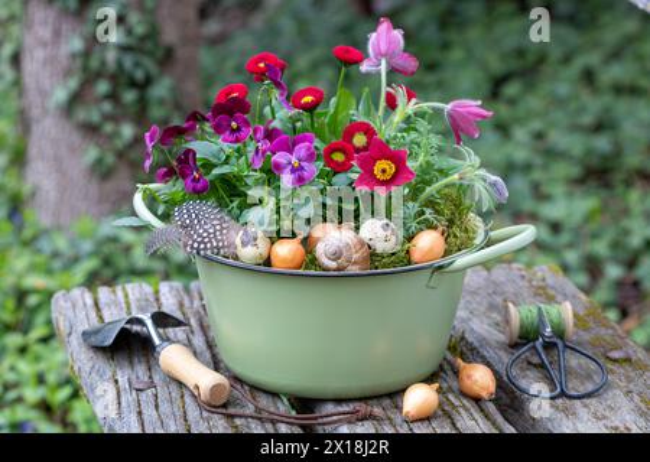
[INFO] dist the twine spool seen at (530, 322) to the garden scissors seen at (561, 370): 6.7cm
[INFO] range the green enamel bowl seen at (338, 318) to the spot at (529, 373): 19.9cm
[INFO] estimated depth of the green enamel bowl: 102.9cm
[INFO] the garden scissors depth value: 110.2cm
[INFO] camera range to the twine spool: 115.6cm
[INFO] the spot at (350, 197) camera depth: 104.7cm
